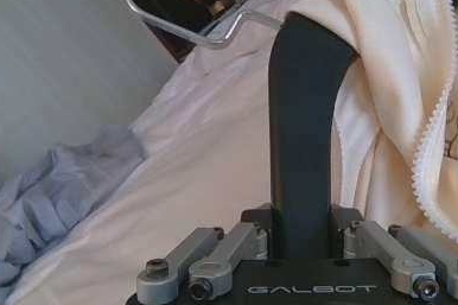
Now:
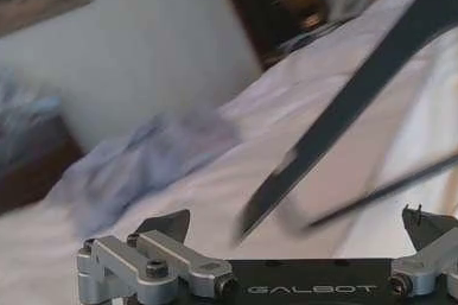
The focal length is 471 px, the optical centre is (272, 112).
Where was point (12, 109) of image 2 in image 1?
out of view
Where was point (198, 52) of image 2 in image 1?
[113, 67]
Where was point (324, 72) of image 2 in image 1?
[230, 57]
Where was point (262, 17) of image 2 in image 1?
[171, 14]
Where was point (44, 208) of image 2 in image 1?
out of view
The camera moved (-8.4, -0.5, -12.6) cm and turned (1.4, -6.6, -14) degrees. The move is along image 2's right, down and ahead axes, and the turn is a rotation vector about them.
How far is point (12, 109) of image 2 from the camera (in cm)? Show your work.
Match in image 1: out of view, so can't triangulate
Estimated depth ≈ 253.7 cm
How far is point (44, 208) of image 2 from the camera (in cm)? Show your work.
Match in image 1: out of view, so can't triangulate
Estimated depth ≈ 125.3 cm
